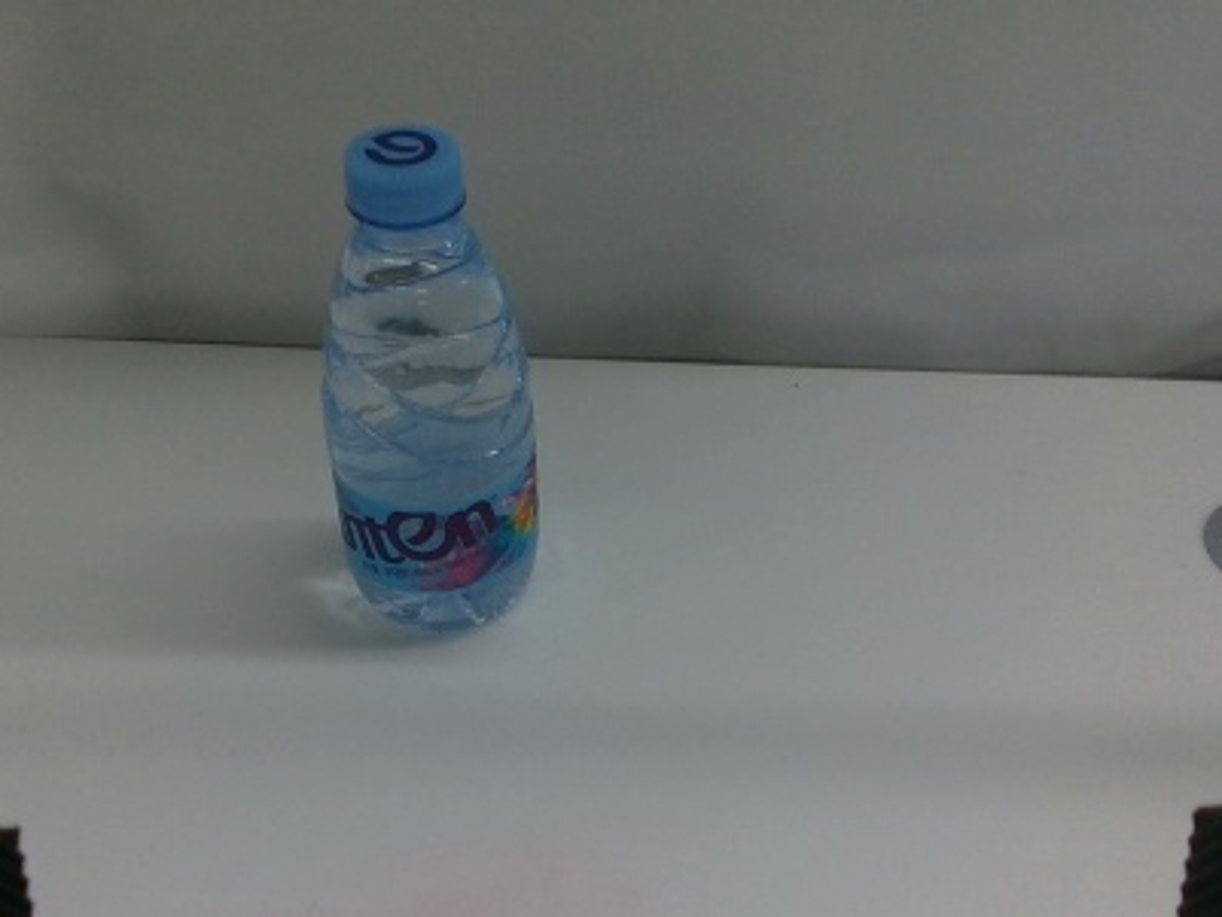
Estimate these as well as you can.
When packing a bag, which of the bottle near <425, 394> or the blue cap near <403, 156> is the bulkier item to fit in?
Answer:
the bottle
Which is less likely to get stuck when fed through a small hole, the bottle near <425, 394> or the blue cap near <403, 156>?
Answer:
the blue cap
